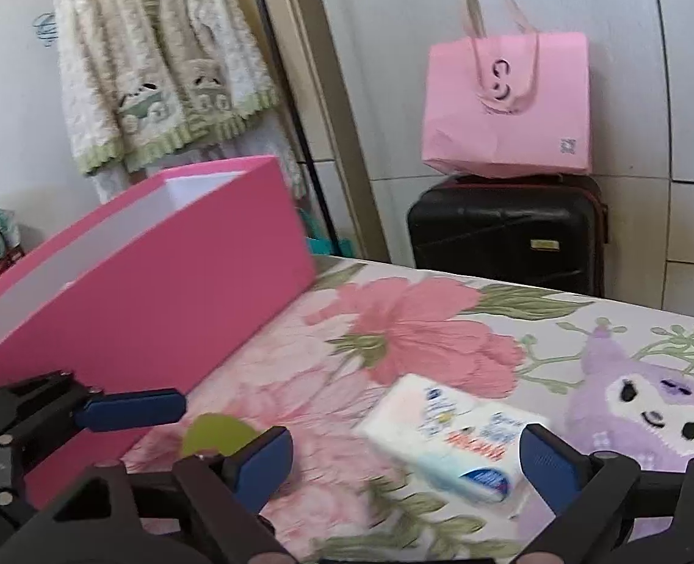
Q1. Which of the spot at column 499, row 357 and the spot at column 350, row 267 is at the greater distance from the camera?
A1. The spot at column 350, row 267.

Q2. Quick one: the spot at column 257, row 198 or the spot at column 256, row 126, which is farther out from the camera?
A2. The spot at column 256, row 126.

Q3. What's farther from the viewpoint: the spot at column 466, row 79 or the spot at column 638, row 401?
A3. The spot at column 466, row 79.

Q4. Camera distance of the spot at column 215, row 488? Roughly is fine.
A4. 8 cm.

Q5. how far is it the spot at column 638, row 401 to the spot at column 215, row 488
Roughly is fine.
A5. 15 cm.

